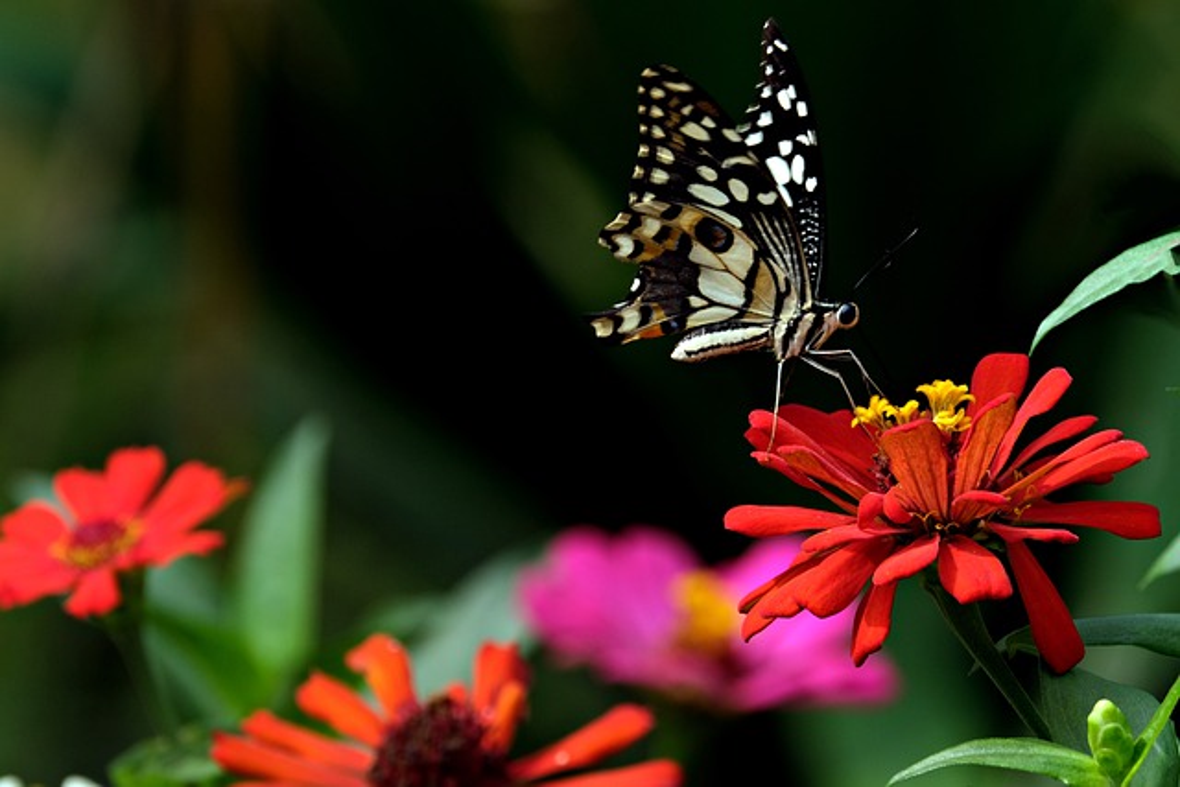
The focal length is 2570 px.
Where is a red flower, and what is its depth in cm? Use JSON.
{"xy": [935, 502], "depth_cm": 33.7}
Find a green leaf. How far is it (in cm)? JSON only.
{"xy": [283, 557], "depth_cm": 50.6}
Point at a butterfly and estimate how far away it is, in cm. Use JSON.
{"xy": [729, 222], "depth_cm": 41.5}
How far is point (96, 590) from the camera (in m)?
0.419
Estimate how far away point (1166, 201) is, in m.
0.368
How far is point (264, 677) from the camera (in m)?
0.480
